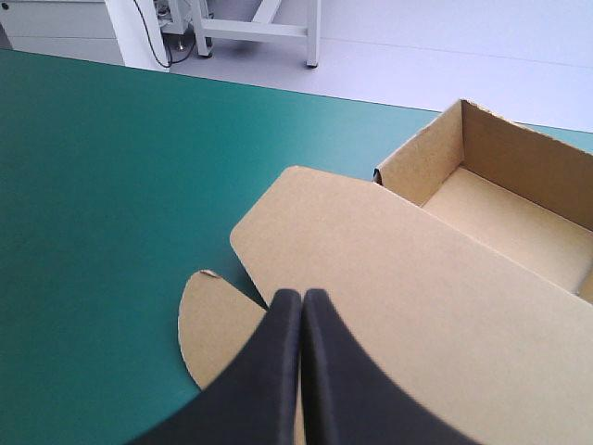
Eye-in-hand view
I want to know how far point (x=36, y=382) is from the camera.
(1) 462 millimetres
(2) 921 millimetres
(1)
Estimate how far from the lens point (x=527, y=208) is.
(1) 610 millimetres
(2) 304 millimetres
(1)
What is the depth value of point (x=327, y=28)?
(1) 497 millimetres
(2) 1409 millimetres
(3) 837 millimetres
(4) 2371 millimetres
(4)
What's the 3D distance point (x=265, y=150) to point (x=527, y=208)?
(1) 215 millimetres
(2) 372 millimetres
(2)
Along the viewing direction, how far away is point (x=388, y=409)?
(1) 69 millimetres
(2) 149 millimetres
(1)
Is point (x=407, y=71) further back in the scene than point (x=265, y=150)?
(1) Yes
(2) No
(1)
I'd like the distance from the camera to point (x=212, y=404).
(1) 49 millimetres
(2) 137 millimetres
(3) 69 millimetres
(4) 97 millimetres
(3)
